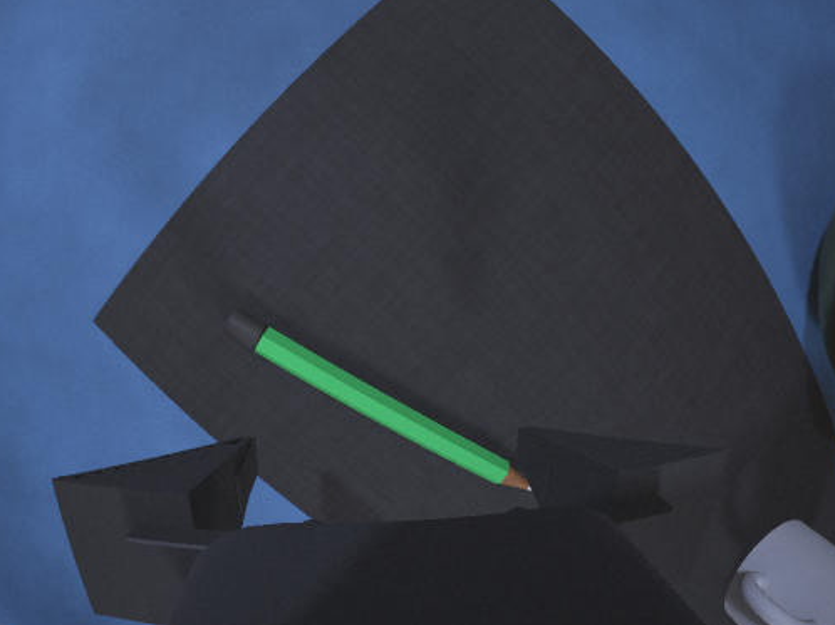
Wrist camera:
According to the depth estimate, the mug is 14 cm from the camera.
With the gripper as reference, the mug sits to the right.
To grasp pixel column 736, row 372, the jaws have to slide right.
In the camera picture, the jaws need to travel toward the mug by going down.
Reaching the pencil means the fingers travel 0 cm to the left, 1 cm up and 3 cm forward.
